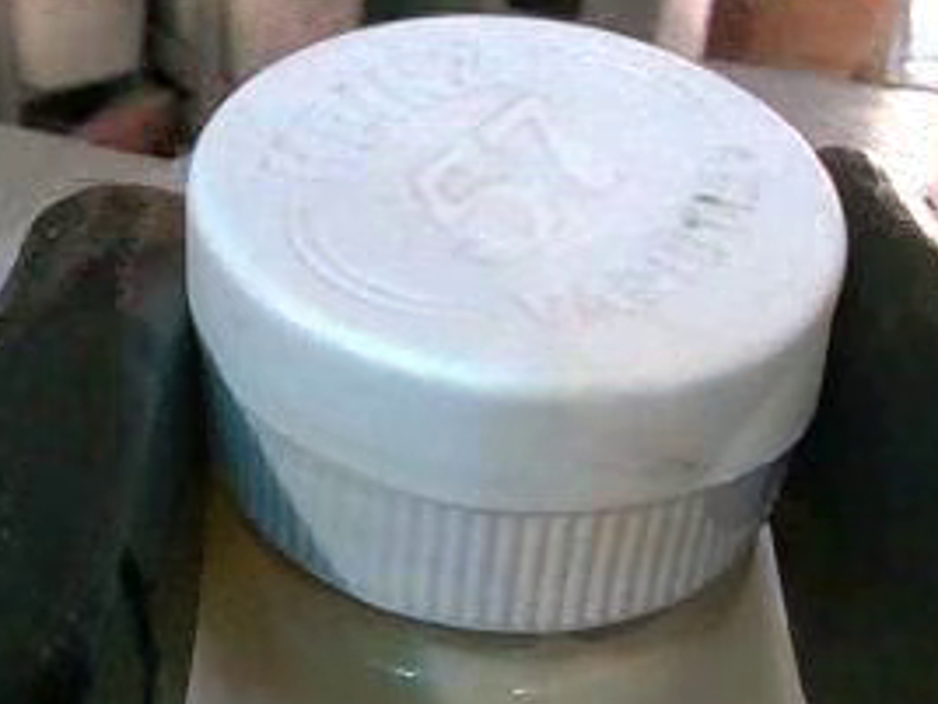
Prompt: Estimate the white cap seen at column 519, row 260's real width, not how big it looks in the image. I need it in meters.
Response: Around 0.032 m across.

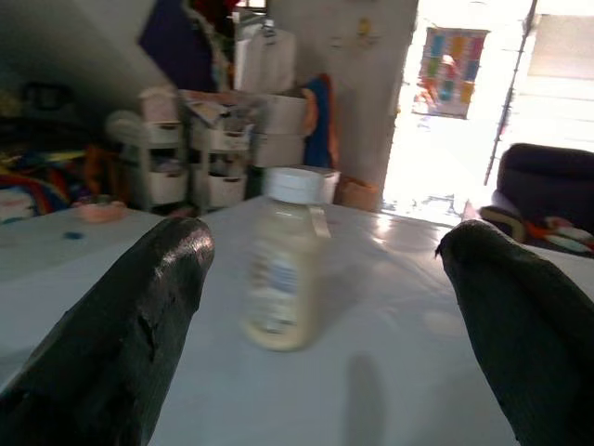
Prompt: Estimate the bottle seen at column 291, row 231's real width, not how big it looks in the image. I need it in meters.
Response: Around 0.047 m across.

